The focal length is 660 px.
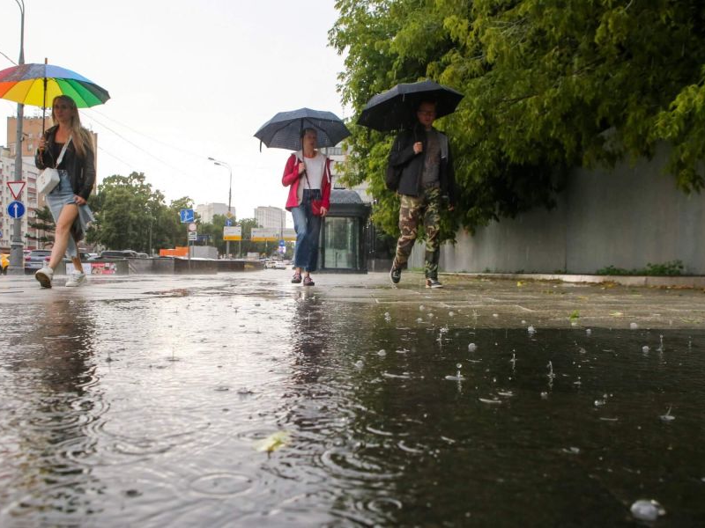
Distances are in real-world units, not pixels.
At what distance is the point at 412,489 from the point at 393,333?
94.2 inches

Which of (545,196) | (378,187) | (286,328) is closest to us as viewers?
(286,328)

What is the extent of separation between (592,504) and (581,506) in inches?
0.9

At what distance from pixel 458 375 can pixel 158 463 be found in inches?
49.1

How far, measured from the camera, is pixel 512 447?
1393 mm

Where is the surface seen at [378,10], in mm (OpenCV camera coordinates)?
(732, -7187, 18531)

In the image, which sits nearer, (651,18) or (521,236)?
(651,18)

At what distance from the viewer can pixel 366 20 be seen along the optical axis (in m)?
18.3

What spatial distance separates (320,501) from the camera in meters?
1.09

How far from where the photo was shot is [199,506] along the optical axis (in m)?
1.05

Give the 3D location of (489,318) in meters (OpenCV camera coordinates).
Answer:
(0.93, 0.37, 4.47)

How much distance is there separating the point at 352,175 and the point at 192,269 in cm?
1073

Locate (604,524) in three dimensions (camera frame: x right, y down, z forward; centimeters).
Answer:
(38, 40, 101)

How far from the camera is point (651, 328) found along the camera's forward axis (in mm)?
3873

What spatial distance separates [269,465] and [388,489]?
0.26 metres

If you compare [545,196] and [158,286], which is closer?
[158,286]

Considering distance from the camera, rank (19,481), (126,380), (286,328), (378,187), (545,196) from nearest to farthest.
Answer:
(19,481) < (126,380) < (286,328) < (545,196) < (378,187)

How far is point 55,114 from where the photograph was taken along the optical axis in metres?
7.33

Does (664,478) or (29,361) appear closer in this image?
(664,478)

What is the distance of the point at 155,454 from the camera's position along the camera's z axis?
4.29 feet

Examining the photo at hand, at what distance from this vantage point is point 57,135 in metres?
7.46

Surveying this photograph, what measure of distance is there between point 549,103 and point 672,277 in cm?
329

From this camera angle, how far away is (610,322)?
4213 millimetres
